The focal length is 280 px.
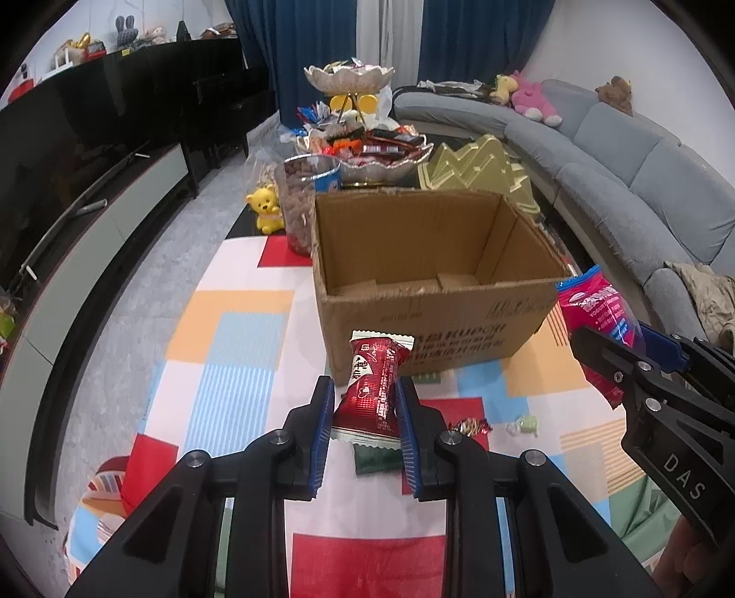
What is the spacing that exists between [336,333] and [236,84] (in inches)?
85.97

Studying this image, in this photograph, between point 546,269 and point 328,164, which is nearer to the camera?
point 546,269

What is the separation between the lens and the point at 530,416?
0.877 ft

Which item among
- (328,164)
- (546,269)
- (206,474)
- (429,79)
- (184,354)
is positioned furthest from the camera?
(429,79)

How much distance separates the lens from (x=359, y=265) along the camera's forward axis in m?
0.36

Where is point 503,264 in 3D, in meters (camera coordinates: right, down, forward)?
(0.179, -0.061, 0.328)

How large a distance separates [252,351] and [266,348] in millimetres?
18

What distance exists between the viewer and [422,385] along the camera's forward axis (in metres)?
0.31

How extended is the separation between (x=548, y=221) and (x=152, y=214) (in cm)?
207.2

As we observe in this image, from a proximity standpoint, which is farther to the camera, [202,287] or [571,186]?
[571,186]

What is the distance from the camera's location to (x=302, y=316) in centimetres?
36.8

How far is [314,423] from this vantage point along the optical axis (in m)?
0.09

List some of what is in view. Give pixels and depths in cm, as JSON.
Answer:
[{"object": "tiered dish", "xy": [368, 152], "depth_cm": 45.7}, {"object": "mat", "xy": [230, 331], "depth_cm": 35.1}, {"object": "box", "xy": [432, 281], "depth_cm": 39.5}, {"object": "red bar", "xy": [375, 382], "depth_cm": 11.8}]

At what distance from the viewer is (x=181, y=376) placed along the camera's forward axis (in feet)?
1.00

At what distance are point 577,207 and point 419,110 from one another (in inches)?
45.73

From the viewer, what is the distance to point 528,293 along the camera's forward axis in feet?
0.69

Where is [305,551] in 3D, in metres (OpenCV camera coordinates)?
(-0.056, 0.227, 0.193)

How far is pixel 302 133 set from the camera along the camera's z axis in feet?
2.13
